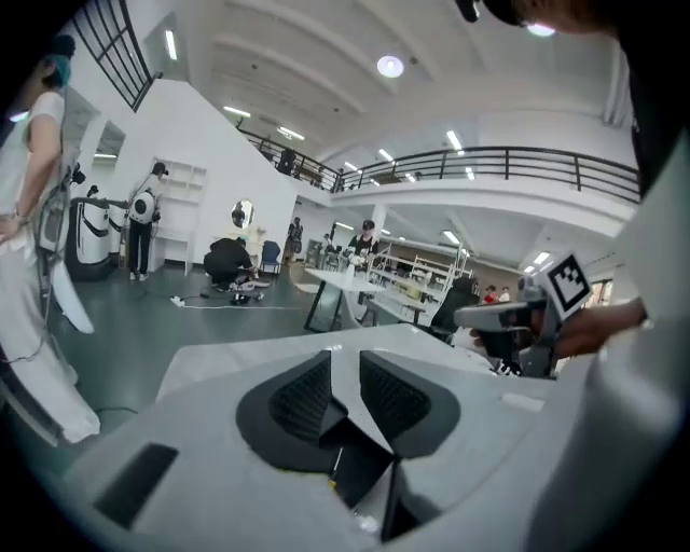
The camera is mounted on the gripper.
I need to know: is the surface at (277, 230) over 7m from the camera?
no
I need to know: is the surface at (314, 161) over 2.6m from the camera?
yes
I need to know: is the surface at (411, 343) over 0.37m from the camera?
yes
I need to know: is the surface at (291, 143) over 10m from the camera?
no
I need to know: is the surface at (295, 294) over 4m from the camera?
no
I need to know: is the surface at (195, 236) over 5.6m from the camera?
no
